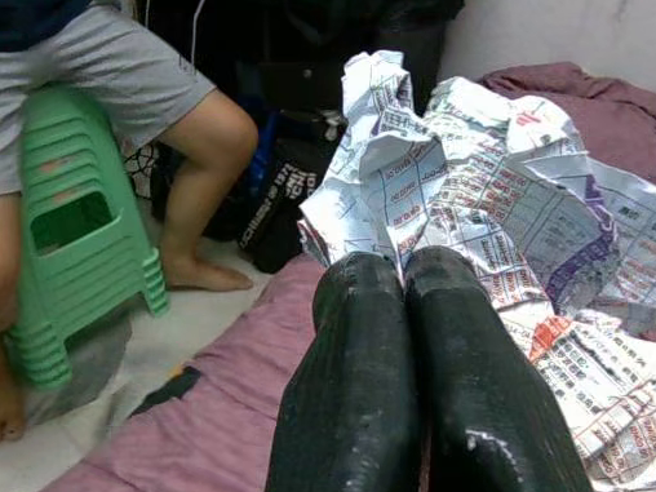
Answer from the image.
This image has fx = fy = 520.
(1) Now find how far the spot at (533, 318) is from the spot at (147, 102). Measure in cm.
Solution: Around 92.6cm.
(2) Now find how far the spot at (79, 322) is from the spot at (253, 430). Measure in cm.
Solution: Around 68.8cm.
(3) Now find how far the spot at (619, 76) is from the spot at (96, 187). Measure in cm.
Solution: Around 112.5cm.
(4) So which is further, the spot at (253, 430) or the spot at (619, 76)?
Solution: The farther one is the spot at (619, 76).
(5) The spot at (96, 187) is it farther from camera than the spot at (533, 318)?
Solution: yes
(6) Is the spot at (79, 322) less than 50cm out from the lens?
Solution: no
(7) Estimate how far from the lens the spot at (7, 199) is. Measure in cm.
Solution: Somewhere near 75.0cm.
